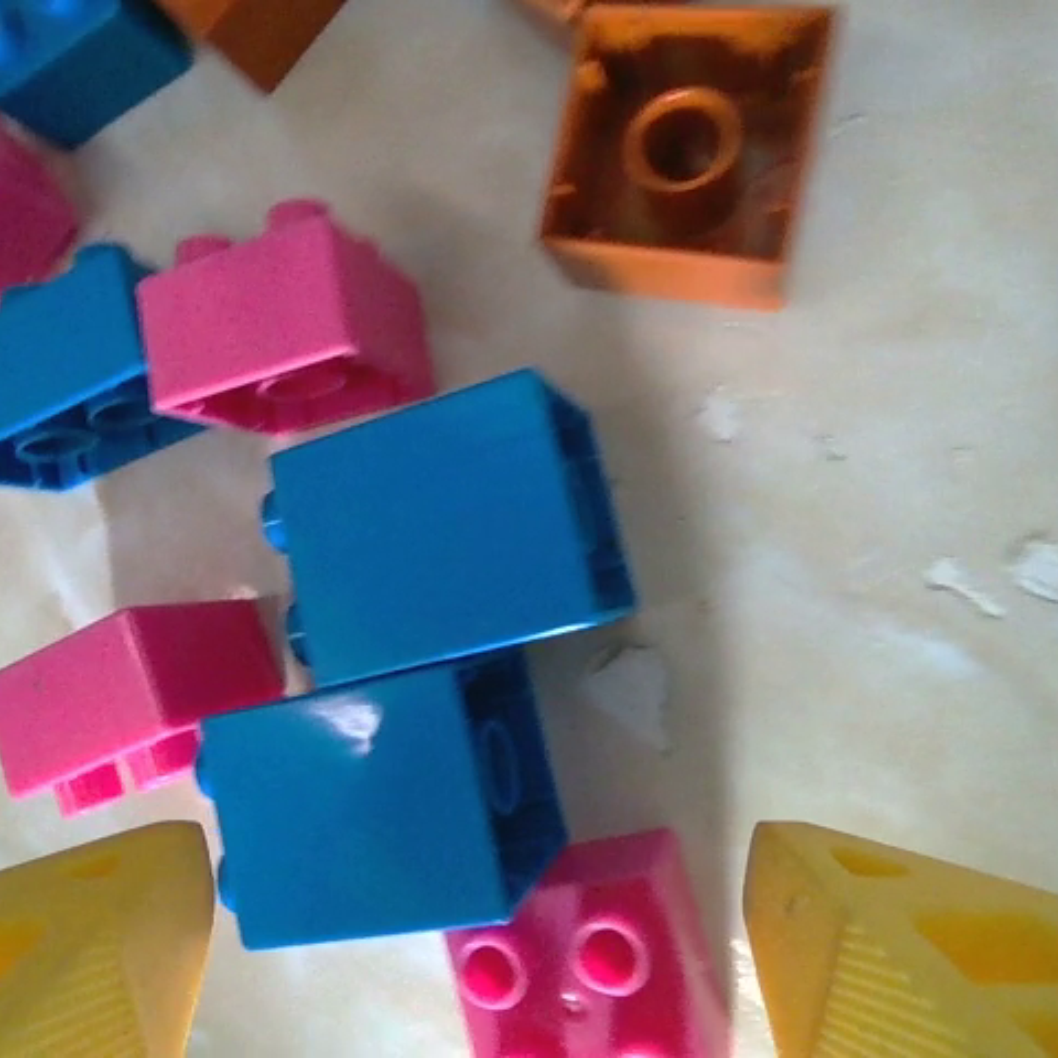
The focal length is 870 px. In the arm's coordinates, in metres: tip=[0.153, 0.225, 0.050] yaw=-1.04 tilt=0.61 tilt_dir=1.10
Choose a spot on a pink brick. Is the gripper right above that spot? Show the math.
Pink brick: pixel (598, 970)
Spot straight below the gripper: (527, 824)
Error right in the picture ≈ 0.009 m
Error up in the picture ≈ -0.018 m
Picture right, in the arm's axes = (cos(yaw), sin(yaw)) = (cos(-1.04), sin(-1.04)) = (0.506, -0.862)
Picture up, in the arm's axes = (-sin(yaw), cos(yaw)) = (0.862, 0.506)
Move = error right · picture right + error up · picture up = 0.009 · (0.506, -0.862) + (-0.018) · (0.862, 0.506) = (-0.011, -0.017) m
New position = tip + move = (0.153, 0.225) + (-0.011, -0.017) = (0.142, 0.208) m
Length of the move = √((-0.011)² + (-0.017)²) = 0.02025 m
Lined up (within 0.02 m)? 0.02025 ≥ 0.02, so no
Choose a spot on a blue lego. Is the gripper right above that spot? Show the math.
Blue lego: pixel (29, 397)
Spot straight below the gripper: (527, 824)
Error right in the picture ≈ -0.074 m
Error up in the picture ≈ 0.057 m
Picture right, in the arm's axes = (cos(yaw), sin(yaw)) = (cos(-1.04), sin(-1.04)) = (0.506, -0.862)
Picture up, in the arm's axes = (-sin(yaw), cos(yaw)) = (0.862, 0.506)
Move = error right · picture right + error up · picture up = -0.074 · (0.506, -0.862) + 0.057 · (0.862, 0.506) = (0.012, 0.093) m
New position = tip + move = (0.153, 0.225) + (0.012, 0.093) = (0.165, 0.318) m
Length of the move = √(0.012² + 0.093²) = 0.094 m
Lined up (within 0.02 m)? 0.094 ≥ 0.02, so no
